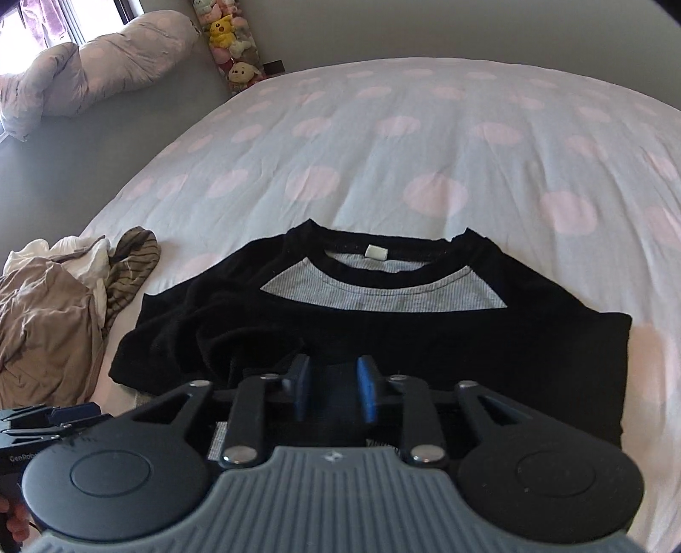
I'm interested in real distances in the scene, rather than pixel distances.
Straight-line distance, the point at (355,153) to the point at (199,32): 1678 mm.
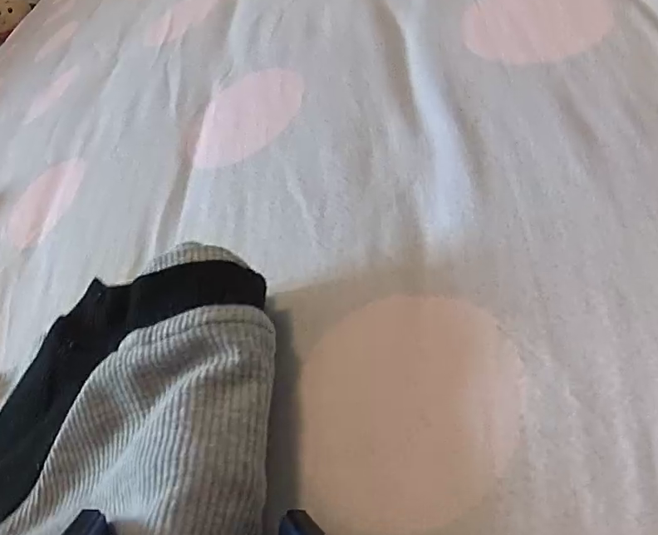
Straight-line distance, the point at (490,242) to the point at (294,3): 244 mm.
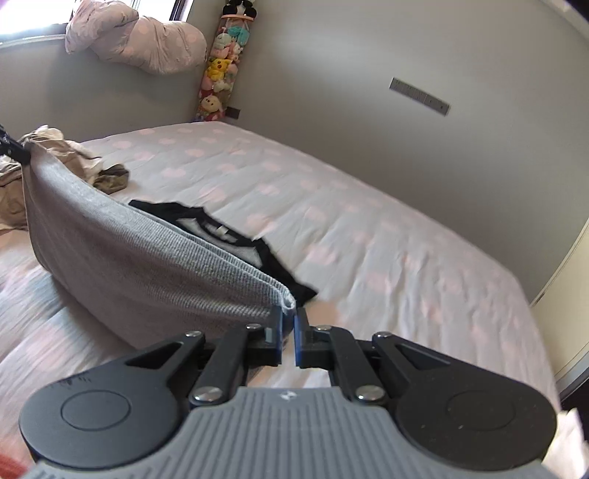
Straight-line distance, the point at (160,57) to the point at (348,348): 1971 mm.
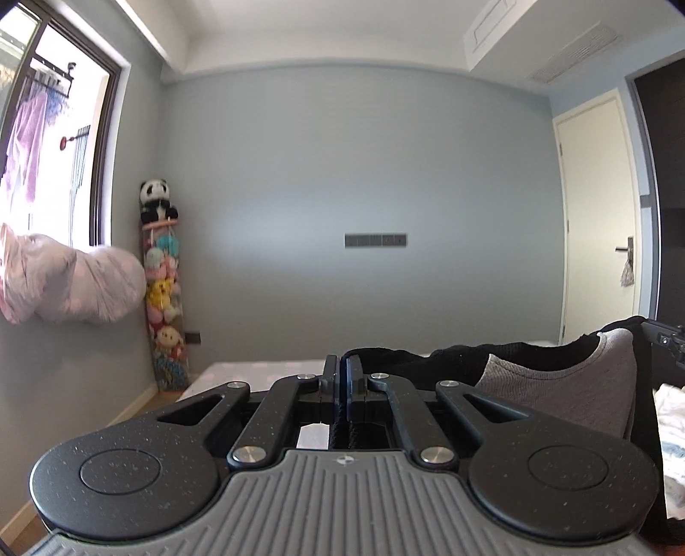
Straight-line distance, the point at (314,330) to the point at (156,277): 1121 mm.
